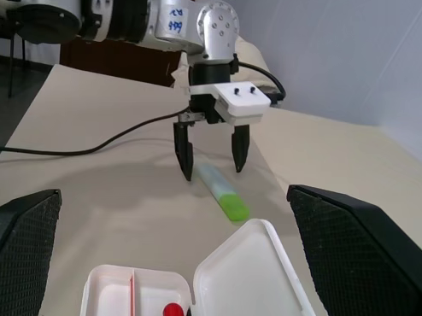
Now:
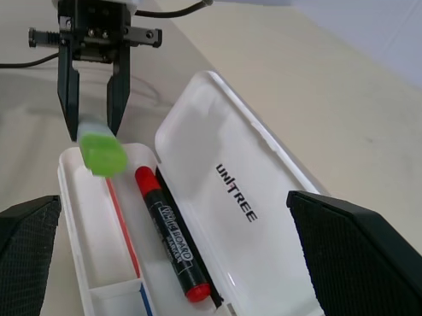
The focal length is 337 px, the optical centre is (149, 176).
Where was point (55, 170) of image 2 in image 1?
[82, 283]
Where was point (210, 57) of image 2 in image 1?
[280, 176]
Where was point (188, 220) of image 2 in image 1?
out of view
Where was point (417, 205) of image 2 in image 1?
out of view
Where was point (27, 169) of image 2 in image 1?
[56, 276]
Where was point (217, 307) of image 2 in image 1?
out of view
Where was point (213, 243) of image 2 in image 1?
out of view
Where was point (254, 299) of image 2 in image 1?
out of view
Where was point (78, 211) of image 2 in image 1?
out of view
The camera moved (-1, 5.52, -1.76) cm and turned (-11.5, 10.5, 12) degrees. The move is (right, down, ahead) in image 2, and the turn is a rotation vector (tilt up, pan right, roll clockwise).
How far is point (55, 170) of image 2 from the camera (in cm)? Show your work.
Match in image 1: (82, 283)
Lens distortion: small
With the camera's turn undone = (82, 283) rotated by (11.5, -10.5, -12) degrees = (37, 234)
Shift in y = 234 - 170 = 64 px
Pixels from centre = 234 - 176 = 58 px
Depth = (focal length * move down - pixels from centre * move ahead) / shift = (337 * 5.52 - 58 * (-1.76)) / 64 = (1860.24 - (-102.08)) / 64 = 1962.32 / 64 = 30.7 cm
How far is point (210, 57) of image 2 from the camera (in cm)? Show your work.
Match in image 1: (280, 176)
Lens distortion: small
With the camera's turn undone = (280, 176) rotated by (11.5, -10.5, -12) degrees = (206, 89)
Shift in y = 89 - 57 = 32 px
Pixels from centre = 89 - 176 = -87 px
Depth = (focal length * move down - pixels from centre * move ahead) / shift = (337 * 5.52 - (-87) * (-1.76)) / 32 = (1860.24 - 153.12) / 32 = 1707.12 / 32 = 53.3 cm
